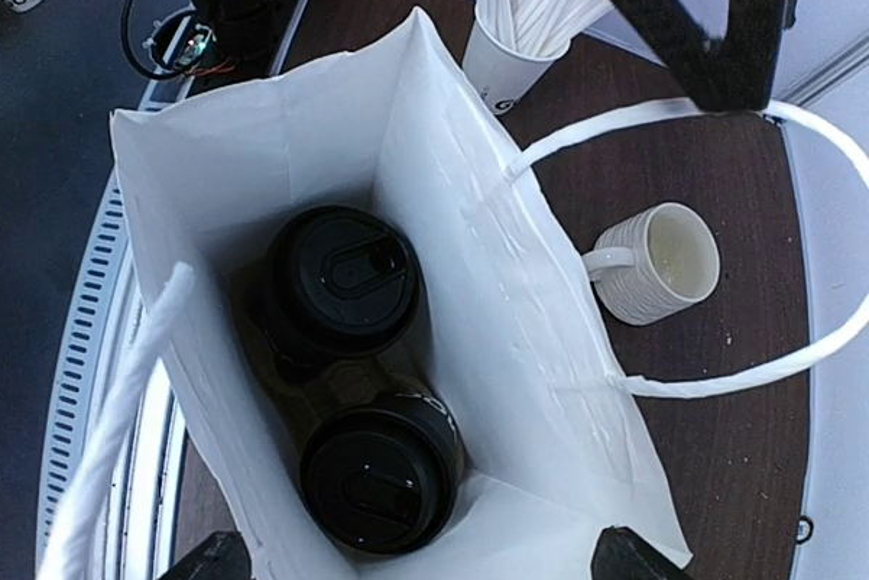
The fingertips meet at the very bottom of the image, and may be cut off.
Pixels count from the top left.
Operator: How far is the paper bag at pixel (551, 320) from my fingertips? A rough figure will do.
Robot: ~100 mm
